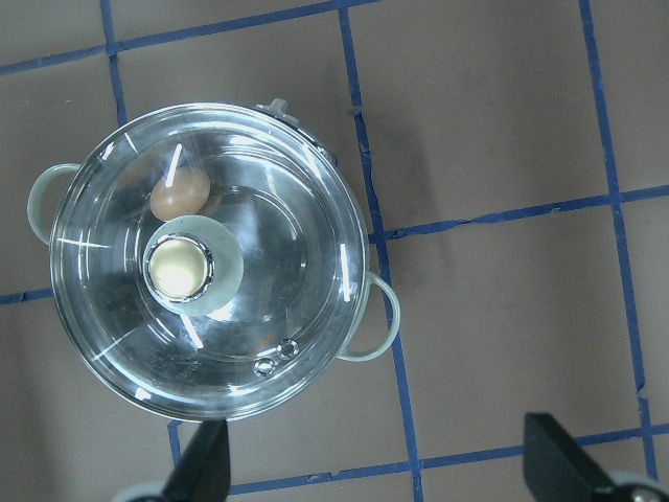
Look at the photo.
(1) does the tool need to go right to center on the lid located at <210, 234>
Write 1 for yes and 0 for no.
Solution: 0
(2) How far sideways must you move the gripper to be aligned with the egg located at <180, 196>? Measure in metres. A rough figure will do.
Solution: 0.15 m to the left.
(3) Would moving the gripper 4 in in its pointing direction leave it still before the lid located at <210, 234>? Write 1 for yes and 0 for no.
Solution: 1
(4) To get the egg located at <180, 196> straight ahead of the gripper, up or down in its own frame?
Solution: For pointing at the egg located at <180, 196>, the required vertical shift in the gripper's own frame is up.
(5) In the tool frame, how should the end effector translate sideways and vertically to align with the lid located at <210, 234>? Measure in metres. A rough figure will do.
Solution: It's 0.10 m to the left and 0.05 m up in the gripper's frame.
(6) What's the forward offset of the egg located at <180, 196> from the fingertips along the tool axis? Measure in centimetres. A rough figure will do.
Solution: 27 cm along the approach axis.
